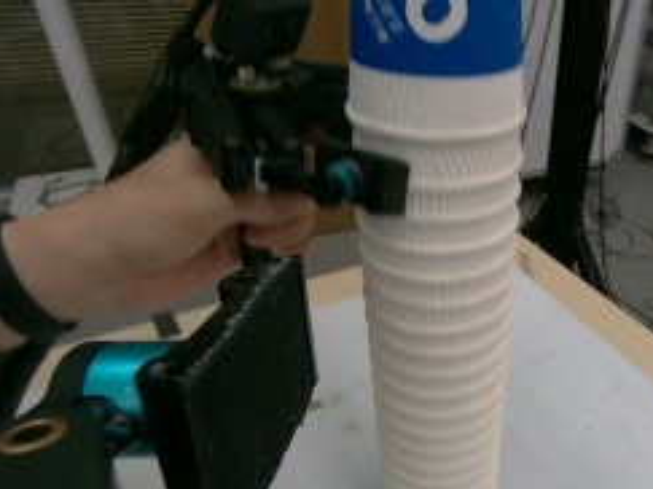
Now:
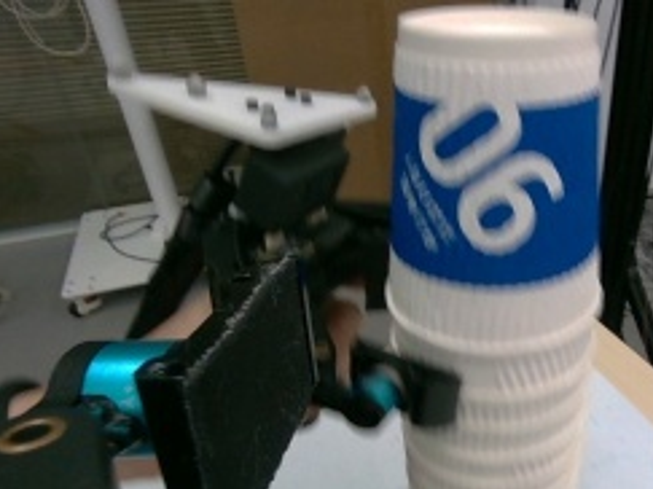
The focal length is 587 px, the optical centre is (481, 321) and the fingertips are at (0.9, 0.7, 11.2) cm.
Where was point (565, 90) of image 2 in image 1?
out of view
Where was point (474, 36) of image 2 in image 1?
out of view
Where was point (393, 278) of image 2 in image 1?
[349, 82]
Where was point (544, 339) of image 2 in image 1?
[477, 131]
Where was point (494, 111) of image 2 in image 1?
out of view
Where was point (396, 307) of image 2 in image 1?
[355, 113]
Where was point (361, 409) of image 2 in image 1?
[326, 190]
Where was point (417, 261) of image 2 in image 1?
[372, 60]
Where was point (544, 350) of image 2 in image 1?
[477, 140]
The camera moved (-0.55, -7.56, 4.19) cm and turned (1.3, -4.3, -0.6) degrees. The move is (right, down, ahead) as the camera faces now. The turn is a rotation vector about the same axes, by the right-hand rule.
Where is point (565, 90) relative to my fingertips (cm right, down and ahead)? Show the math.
In image 1: out of view, so can't triangulate
Depth by eye ≈ 15.3 cm
Right of the camera = (x - centre x) × depth / focal length = (565 - 481) × 15.3 / 587 = 2.2 cm
Down from the camera = (y - centre y) × depth / focal length = (90 - 321) × 15.3 / 587 = -6.0 cm
Offset = (right, down, depth) - fingertips = (2.2, -6.0, 15.3) - (0.9, 0.7, 11.2) = (1.3, -6.7, 4.1) cm
Is that point where the fingertips would close? no
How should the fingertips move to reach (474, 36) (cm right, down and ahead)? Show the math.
In image 1: out of view, so can't triangulate
Depth by eye ≈ 14.2 cm
Right of the camera = (x - centre x) × depth / focal length = (474 - 481) × 14.2 / 587 = -0.2 cm
Down from the camera = (y - centre y) × depth / focal length = (36 - 321) × 14.2 / 587 = -6.9 cm
Offset = (right, down, depth) - fingertips = (-0.2, -6.9, 14.2) - (0.9, 0.7, 11.2) = (-1.1, -7.6, 3.0) cm
Is that point where the fingertips would close? no
